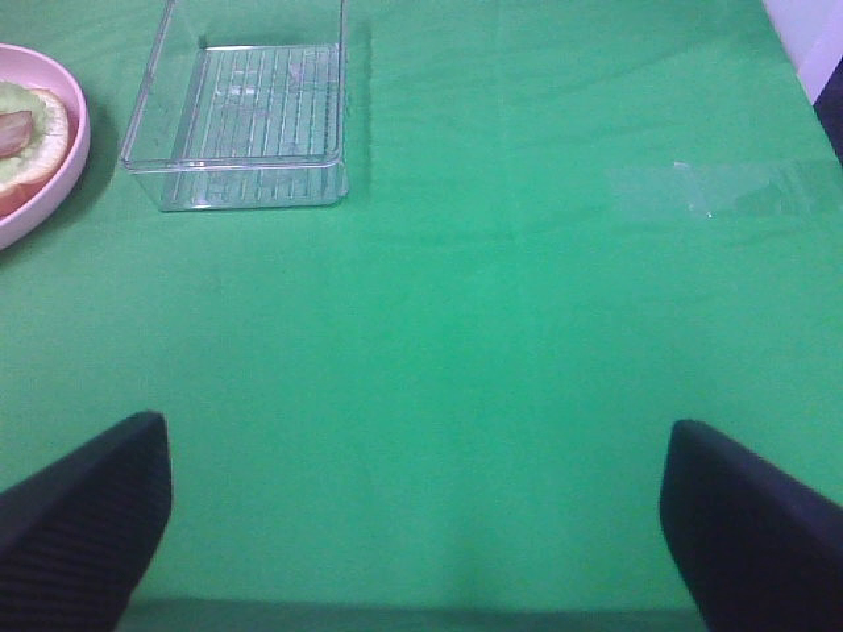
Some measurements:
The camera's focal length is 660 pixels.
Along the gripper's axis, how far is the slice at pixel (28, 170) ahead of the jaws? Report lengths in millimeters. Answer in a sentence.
The fingertips would draw level with the slice at pixel (28, 170) after a forward move of 327mm.
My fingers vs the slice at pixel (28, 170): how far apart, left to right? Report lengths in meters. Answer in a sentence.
The off-center distance of the slice at pixel (28, 170) from the gripper centerline is 0.243m to the left.
